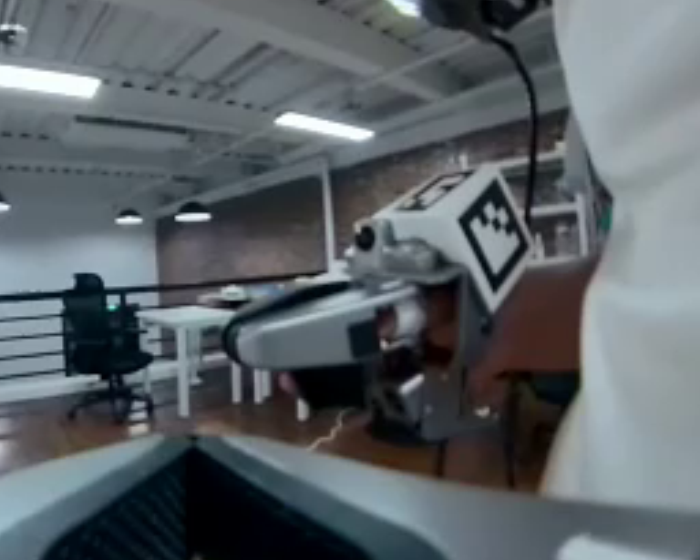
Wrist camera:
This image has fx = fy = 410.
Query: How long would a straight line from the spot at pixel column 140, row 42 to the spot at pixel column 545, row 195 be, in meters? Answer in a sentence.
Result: The spot at pixel column 545, row 195 lies at a distance from the spot at pixel column 140, row 42 of about 3.66 m.
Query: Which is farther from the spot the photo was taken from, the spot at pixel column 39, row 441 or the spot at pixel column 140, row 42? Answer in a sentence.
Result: Of the pair the spot at pixel column 39, row 441 and the spot at pixel column 140, row 42, the one farther out is the spot at pixel column 140, row 42.
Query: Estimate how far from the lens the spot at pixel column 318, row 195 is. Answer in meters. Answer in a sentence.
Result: The depth of the spot at pixel column 318, row 195 is 5.34 m.
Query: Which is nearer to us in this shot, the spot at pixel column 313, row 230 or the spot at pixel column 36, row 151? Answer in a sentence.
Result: Comparing how far the spot at pixel column 313, row 230 and the spot at pixel column 36, row 151 are from the camera, the nearer is the spot at pixel column 36, row 151.
